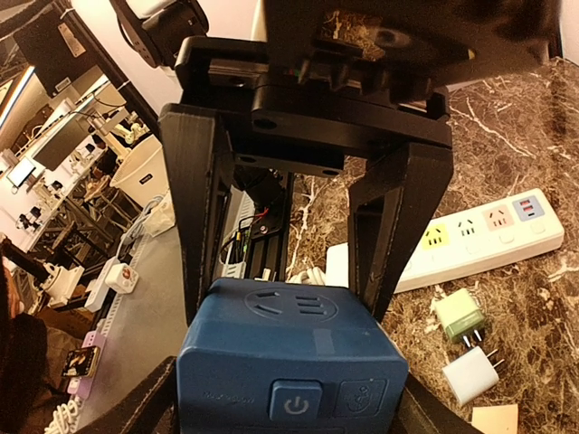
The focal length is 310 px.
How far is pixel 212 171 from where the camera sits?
3.68 inches

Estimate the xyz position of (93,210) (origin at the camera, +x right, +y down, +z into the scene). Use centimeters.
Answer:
(-216.3, -8.7, 314.1)

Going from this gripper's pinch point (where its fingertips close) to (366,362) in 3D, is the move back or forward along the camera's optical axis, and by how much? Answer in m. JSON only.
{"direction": "back", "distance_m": 0.026}

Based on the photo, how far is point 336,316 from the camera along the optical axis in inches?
3.68

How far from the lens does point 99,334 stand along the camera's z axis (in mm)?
595

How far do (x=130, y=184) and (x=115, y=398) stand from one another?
62.4 centimetres

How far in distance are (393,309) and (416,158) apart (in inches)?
11.40

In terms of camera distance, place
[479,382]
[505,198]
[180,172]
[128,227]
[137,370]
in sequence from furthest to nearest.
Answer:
[128,227] > [137,370] > [505,198] > [479,382] > [180,172]

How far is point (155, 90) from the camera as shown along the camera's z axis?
0.691 m

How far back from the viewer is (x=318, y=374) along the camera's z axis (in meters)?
0.067

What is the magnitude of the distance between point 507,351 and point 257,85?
32.3 centimetres

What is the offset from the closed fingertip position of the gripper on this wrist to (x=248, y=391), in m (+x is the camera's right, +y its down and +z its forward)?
(-0.008, -0.010, -0.027)

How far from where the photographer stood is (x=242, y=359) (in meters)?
0.067

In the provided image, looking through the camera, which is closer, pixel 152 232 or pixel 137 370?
pixel 137 370

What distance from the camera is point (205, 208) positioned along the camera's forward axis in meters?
0.095

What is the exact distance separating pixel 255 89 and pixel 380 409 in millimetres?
102

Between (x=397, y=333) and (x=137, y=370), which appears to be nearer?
(x=397, y=333)

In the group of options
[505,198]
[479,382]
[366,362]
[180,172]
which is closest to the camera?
[366,362]

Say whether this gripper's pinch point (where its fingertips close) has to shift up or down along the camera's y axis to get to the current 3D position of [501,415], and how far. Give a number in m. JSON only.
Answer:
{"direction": "down", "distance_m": 0.116}

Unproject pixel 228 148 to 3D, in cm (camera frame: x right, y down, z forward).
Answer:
(-2.1, -2.7, 11.8)

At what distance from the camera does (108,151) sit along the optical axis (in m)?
3.381

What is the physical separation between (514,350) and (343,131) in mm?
294

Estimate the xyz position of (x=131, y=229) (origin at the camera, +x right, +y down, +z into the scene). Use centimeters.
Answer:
(-45.0, 3.4, 86.2)

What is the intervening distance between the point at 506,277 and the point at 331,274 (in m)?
0.217

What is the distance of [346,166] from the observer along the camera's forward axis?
0.582m

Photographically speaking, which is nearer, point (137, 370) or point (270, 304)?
point (270, 304)

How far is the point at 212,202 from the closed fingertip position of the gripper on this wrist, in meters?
0.061
